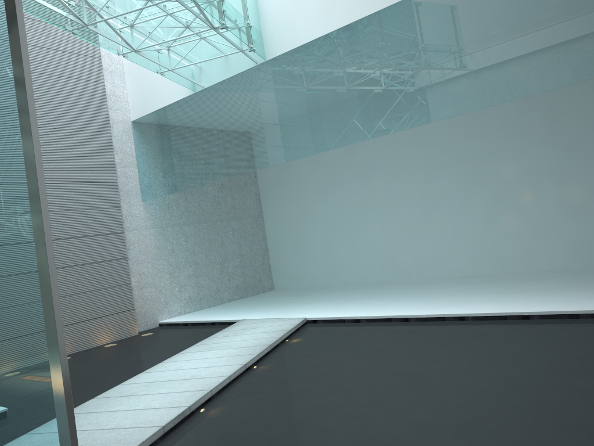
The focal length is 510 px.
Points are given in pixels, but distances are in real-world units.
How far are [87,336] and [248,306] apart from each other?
6.62 feet

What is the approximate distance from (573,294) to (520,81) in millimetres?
1803

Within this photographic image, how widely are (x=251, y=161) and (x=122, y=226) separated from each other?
1925 millimetres

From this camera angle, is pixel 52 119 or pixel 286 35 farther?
pixel 52 119

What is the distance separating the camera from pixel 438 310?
4440mm

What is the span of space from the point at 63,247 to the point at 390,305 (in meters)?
3.57

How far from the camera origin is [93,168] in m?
6.06

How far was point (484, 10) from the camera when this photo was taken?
3933 mm

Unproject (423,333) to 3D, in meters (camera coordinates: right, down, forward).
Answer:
(0.97, 0.98, 3.93)

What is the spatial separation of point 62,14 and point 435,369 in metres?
3.49

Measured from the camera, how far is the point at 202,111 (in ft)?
19.5

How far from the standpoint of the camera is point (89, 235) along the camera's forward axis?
19.4ft

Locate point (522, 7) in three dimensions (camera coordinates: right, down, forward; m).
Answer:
(1.65, -1.45, 3.76)

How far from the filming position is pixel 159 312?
21.9 feet

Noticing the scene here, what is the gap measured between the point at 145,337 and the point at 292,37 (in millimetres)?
3696

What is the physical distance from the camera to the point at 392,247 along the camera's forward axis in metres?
7.07

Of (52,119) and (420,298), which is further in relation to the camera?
(52,119)

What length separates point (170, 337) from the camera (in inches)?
222

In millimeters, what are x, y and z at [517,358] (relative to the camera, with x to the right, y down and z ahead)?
(1264, 874, 2943)

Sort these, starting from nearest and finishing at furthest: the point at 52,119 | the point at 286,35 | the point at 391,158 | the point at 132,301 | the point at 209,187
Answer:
the point at 286,35, the point at 52,119, the point at 132,301, the point at 391,158, the point at 209,187

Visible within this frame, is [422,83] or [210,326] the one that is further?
[210,326]

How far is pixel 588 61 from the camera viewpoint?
352cm

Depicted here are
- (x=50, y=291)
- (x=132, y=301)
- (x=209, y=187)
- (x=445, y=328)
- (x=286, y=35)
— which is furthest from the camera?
(x=209, y=187)
